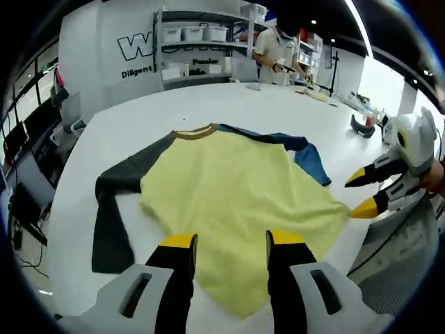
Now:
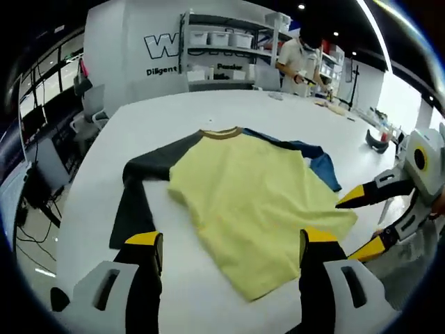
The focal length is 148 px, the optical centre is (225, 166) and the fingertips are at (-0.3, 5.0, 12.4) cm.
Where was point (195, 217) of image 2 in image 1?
[169, 233]
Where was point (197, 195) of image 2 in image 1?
[170, 207]
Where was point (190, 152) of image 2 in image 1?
[162, 157]
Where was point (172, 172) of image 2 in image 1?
[143, 183]
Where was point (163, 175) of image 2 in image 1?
[134, 187]
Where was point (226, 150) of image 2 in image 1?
[200, 151]
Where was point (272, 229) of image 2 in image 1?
[255, 237]
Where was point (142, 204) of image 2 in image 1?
[116, 222]
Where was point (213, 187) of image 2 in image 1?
[188, 196]
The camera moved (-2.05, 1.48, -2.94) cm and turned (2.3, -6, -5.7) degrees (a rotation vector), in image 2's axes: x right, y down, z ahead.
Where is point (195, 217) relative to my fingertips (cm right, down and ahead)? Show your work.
Same point in image 1: (169, 233)
Lens distortion: too large to triangulate
Depth: about 20.7 cm
Right of the camera: about -4.5 cm
Down from the camera: about 7.5 cm
Offset = (right, down, depth) - fingertips = (-4.5, 7.5, 20.7) - (-0.3, 5.0, 12.4) = (-4.2, 2.5, 8.3) cm
Would closing now pinch that exact spot? no
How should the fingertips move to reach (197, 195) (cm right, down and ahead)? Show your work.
Same point in image 1: (170, 207)
Lens distortion: too large to triangulate
Depth: about 25.7 cm
Right of the camera = (x - centre x) * depth / focal length = (197 - 225) * 25.7 / 148 = -4.9 cm
Down from the camera = (y - centre y) * depth / focal length = (195 - 166) * 25.7 / 148 = 5.0 cm
Offset = (right, down, depth) - fingertips = (-4.9, 5.0, 25.7) - (-0.3, 5.0, 12.4) = (-4.6, 0.0, 13.3) cm
Would closing now pinch that exact spot? no
